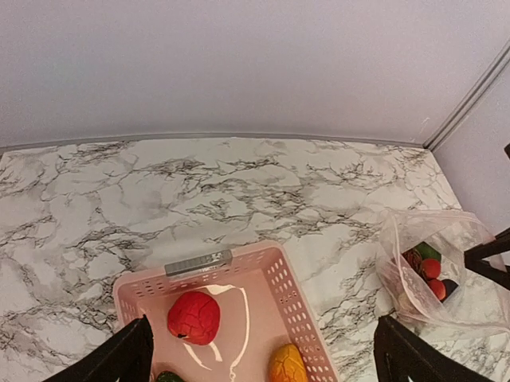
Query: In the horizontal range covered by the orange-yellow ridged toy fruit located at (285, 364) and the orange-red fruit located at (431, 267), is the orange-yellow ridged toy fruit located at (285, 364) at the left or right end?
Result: left
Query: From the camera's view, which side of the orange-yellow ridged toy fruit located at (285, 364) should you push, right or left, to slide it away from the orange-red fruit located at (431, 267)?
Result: right
